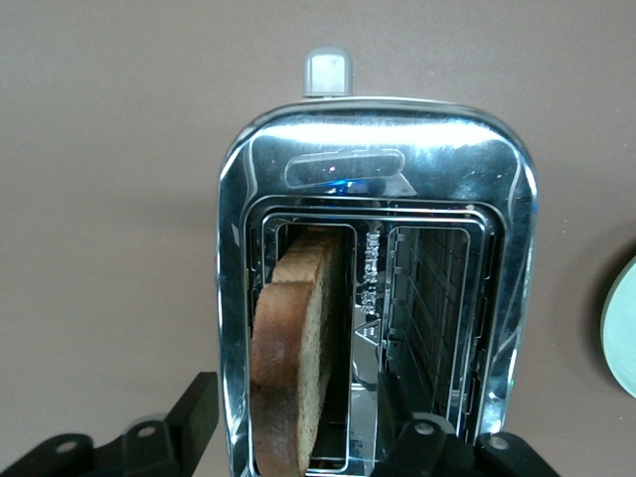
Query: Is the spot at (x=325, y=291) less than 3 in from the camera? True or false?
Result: False
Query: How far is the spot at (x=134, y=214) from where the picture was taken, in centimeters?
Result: 36.9 cm
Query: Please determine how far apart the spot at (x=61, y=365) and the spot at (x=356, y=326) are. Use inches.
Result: 15.2 in
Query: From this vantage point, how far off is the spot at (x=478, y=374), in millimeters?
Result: 192 mm
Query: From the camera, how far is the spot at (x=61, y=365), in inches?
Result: 16.4 in
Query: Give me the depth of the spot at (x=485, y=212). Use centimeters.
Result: 17.1 cm
